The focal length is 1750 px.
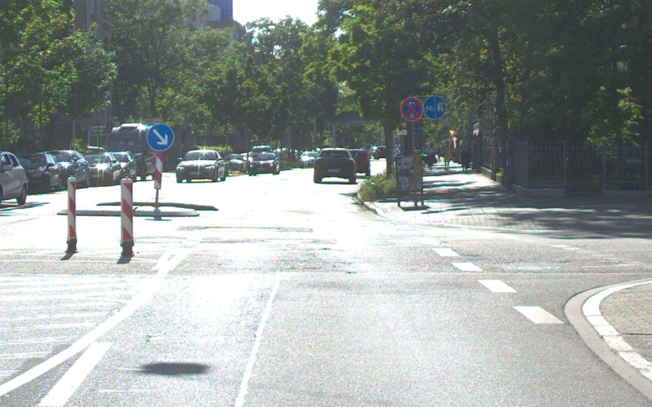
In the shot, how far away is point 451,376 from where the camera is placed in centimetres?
1137

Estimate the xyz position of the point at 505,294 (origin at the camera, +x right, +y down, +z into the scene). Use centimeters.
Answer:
(177, 89, 1732)

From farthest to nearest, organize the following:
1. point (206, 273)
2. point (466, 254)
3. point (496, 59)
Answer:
point (496, 59), point (466, 254), point (206, 273)

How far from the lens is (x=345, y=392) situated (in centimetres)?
1068

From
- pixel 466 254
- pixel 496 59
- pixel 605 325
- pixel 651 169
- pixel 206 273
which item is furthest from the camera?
pixel 496 59

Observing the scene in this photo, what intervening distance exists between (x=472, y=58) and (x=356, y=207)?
14786 mm

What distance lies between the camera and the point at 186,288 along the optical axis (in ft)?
58.4

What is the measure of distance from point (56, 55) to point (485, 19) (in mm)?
20734

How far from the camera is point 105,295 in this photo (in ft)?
55.4

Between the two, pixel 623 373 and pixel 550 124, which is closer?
pixel 623 373

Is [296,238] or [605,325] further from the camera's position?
[296,238]

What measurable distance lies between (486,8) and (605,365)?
45365 millimetres

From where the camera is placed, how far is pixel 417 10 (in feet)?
206

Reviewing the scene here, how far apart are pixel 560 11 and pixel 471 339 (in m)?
34.3

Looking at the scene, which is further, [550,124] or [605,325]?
[550,124]

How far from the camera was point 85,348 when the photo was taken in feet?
41.3

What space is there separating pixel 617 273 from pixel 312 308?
18.7ft

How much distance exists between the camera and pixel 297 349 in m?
12.7

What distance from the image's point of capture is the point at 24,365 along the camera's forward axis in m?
11.5

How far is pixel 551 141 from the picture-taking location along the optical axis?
50.2m

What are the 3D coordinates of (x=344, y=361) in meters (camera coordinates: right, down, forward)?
(0.12, 1.07, 11.96)

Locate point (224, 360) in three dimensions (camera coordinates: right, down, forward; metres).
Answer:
(-0.70, 1.08, 12.10)

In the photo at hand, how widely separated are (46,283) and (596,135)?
34.4 m
